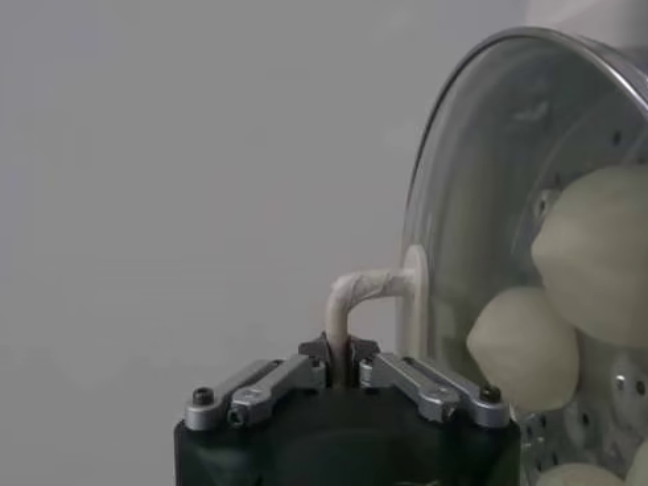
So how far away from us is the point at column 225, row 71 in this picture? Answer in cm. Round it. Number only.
51

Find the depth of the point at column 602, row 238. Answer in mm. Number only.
158

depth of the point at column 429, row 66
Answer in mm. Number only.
521

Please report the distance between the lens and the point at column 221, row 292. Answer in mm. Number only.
521

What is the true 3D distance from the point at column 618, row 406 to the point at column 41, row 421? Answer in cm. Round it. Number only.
58

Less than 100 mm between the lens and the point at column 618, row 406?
no

